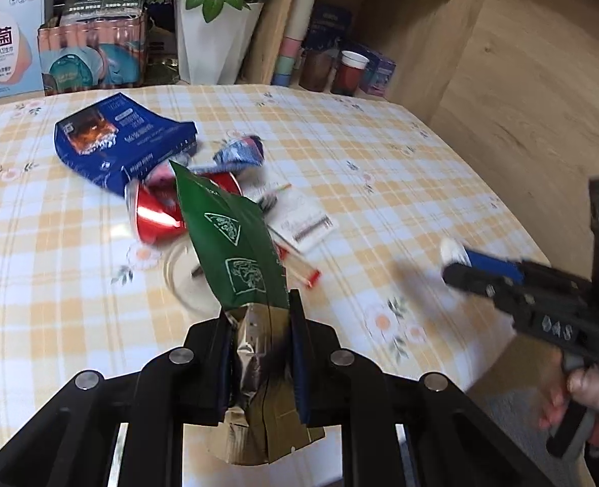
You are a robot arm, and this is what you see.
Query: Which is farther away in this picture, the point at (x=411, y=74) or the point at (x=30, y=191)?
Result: the point at (x=411, y=74)
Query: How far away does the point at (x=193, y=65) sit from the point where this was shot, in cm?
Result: 50.0 cm
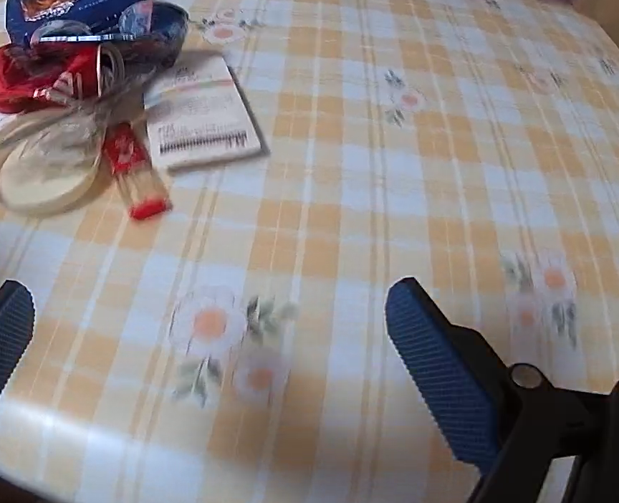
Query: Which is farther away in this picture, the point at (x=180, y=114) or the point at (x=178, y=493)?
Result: the point at (x=180, y=114)
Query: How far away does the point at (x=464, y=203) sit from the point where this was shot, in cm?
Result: 28.3 cm
